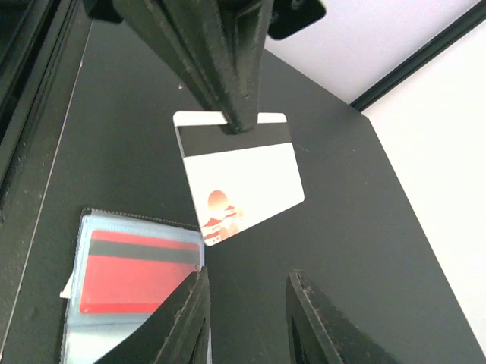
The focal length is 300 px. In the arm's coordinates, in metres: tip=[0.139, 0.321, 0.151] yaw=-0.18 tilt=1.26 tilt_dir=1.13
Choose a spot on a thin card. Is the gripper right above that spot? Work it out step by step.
Thin card: pixel (244, 177)
Going straight down, the gripper lands at: (103, 354)
Offset right in the picture: about 0.003 m
Offset up in the picture: about 0.053 m
Picture right, in the arm's axes = (cos(yaw), sin(yaw)) = (cos(-0.18), sin(-0.18)) = (0.984, -0.179)
Picture up, in the arm's axes = (-sin(yaw), cos(yaw)) = (0.179, 0.984)
Move = offset right * picture right + offset up * picture up = 0.003 * (0.984, -0.179) + 0.053 * (0.179, 0.984) = (0.012, 0.052) m
Target = tip + move = (0.139, 0.321) + (0.012, 0.052) = (0.151, 0.373) m
Length of the move = sqrt(0.012^2 + 0.052^2) = 0.053 m
Lined up (within 0.02 m)? 0.053 >= 0.02, so no
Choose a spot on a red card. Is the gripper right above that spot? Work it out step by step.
Red card: pixel (134, 271)
Going straight down, the gripper lands at: (103, 354)
Offset right in the picture: about 0.002 m
Offset up in the picture: about 0.050 m
Picture right, in the arm's axes = (cos(yaw), sin(yaw)) = (cos(-0.18), sin(-0.18)) = (0.984, -0.179)
Picture up, in the arm's axes = (-sin(yaw), cos(yaw)) = (0.179, 0.984)
Move = offset right * picture right + offset up * picture up = 0.002 * (0.984, -0.179) + 0.050 * (0.179, 0.984) = (0.011, 0.049) m
Target = tip + move = (0.139, 0.321) + (0.011, 0.049) = (0.150, 0.370) m
Length of the move = sqrt(0.011^2 + 0.049^2) = 0.050 m
Lined up (within 0.02 m)? 0.050 >= 0.02, so no
